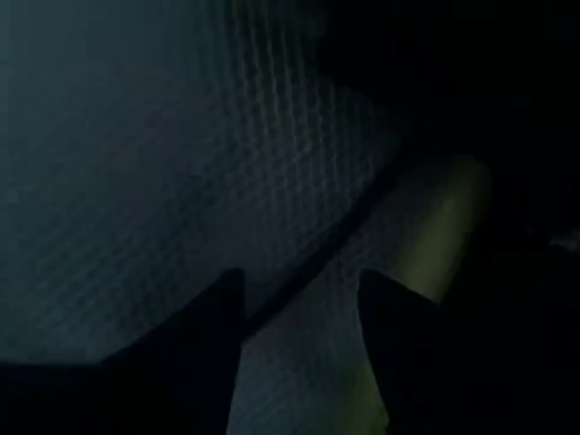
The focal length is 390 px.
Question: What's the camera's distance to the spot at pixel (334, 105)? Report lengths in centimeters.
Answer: 12.5

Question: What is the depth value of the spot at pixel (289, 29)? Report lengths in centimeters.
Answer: 11.8

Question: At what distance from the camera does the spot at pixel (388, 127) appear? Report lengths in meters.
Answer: 0.129

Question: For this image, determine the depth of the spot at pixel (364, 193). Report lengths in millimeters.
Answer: 132

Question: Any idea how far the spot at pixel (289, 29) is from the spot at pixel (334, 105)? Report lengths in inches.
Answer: 1.0

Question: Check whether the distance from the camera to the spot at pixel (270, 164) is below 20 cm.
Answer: yes

